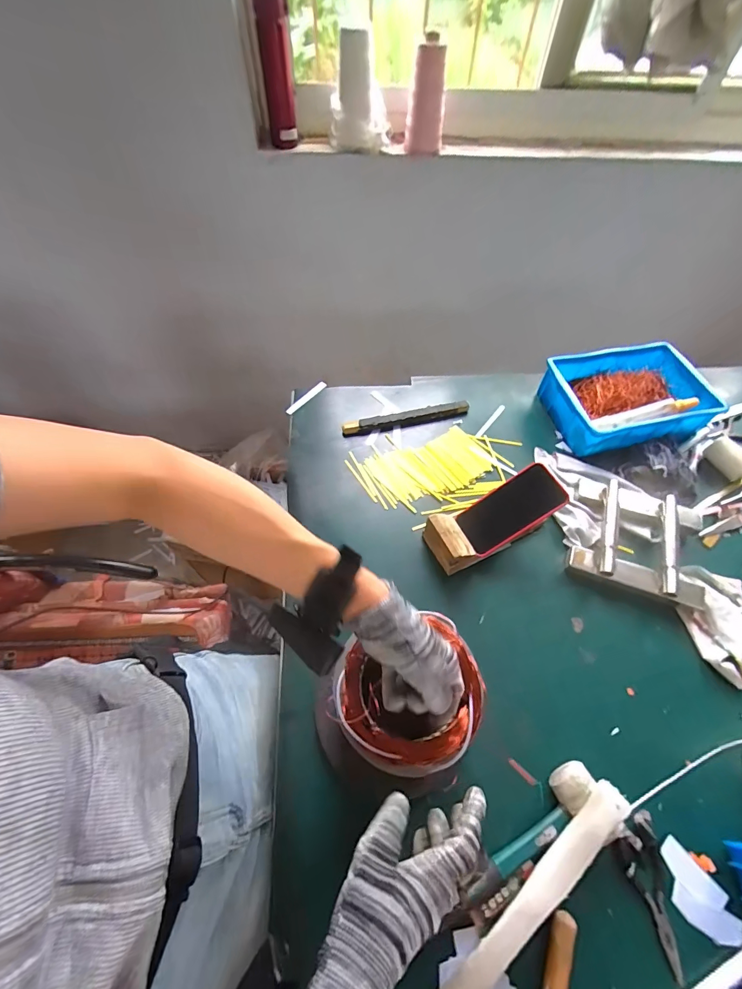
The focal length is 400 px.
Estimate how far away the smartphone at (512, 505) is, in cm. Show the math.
Edge pixels: (468, 540), (558, 479)
True size across the line of sight ≈ 17.1 cm
Size in pixels = √((558 - 468)² + (540 - 479)²) = 109 px
Depth = focal length · true size / size in pixels = 400 · 17.1 / 109 = 62.8 cm
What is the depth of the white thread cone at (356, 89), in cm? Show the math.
Edge pixels: (359, 26), (359, 152)
True size across the line of sight ≈ 27.6 cm
Size in pixels = 152 - 26 = 126 px
Depth = focal length · true size / size in pixels = 400 · 27.6 / 126 = 87.6 cm
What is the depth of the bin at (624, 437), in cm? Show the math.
Edge pixels: (547, 413), (710, 386)
True size across the line of sight ≈ 33.9 cm
Size in pixels = √((710 - 547)² + (413 - 386)²) = 165 px
Depth = focal length · true size / size in pixels = 400 · 33.9 / 165 = 82.2 cm
